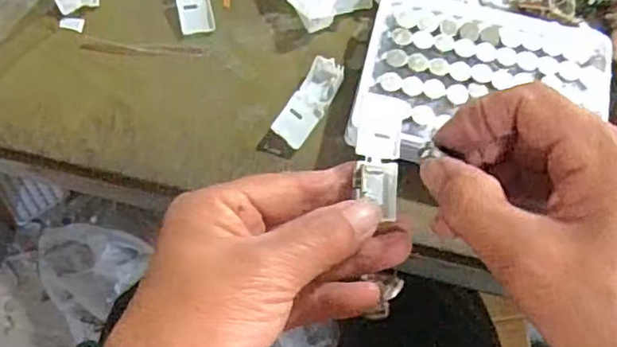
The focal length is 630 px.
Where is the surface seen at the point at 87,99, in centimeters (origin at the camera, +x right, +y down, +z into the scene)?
(-12.1, -4.1, 34.7)

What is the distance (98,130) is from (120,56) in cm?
4.6

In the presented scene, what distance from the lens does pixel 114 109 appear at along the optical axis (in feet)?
1.138

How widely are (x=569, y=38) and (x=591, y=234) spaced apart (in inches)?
7.06

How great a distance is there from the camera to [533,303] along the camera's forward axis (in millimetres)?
215

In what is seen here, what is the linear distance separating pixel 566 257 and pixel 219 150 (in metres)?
0.195

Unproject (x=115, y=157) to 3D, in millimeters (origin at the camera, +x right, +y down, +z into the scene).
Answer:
(-103, -8, 340)

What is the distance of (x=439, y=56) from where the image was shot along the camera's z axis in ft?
1.109

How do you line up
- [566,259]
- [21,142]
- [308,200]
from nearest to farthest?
[566,259] → [308,200] → [21,142]

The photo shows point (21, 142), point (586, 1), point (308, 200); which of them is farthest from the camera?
point (586, 1)

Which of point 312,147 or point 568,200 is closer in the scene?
point 568,200

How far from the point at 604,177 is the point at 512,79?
0.461 feet

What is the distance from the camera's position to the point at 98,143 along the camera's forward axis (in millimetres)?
340

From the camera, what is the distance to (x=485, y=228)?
0.733 feet

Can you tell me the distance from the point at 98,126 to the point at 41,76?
4.4 centimetres

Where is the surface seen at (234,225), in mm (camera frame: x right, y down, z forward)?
(-29, 20, 247)

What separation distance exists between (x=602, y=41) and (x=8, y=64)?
0.328 m

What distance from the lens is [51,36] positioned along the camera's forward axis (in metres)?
0.361

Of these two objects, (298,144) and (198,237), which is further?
(298,144)

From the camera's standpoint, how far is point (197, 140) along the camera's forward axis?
13.62 inches

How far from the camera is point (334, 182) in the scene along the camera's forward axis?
0.272 metres

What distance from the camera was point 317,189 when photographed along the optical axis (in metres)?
0.269

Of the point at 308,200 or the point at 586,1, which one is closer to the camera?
the point at 308,200
